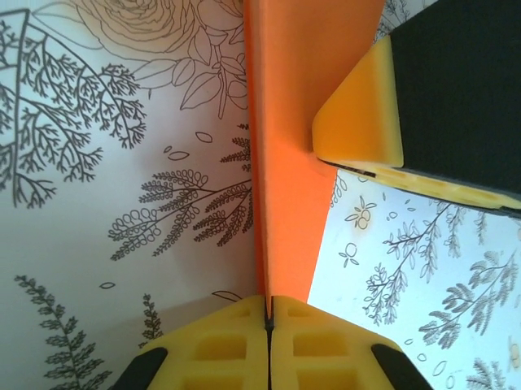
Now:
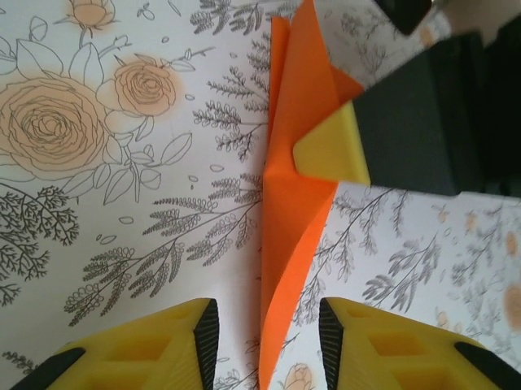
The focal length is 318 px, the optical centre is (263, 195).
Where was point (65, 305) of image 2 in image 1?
[111, 228]
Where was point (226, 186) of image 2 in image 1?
hidden
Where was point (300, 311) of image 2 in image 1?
[380, 307]
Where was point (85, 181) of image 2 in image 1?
[163, 72]
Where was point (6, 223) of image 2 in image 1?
[55, 94]
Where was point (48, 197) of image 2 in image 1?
[114, 77]
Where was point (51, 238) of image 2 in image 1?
[109, 133]
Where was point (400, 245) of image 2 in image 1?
[482, 255]
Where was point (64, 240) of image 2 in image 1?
[125, 140]
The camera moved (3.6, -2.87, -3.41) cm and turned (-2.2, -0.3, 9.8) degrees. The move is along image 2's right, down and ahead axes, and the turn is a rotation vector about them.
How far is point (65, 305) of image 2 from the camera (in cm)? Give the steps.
Same point in image 1: (111, 228)
Lens distortion: small
Without the rotation = (111, 228) rotated by (2.2, 0.3, -9.8) degrees = (120, 241)
Parallax in y = 241 - 305 = -64 px
Pixels from centre = 241 - 195 = 46 px
Depth = (focal length * move down - pixels from centre * move ahead) / parallax = (318 * (-2.87) - 46 * (-3.41)) / (-64) = (-912.66 - (-156.86)) / (-64) = -755.8 / (-64) = 11.8 cm
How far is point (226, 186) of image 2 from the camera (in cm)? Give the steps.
Same point in image 1: hidden, so can't triangulate
Depth by eye ≈ 15.6 cm
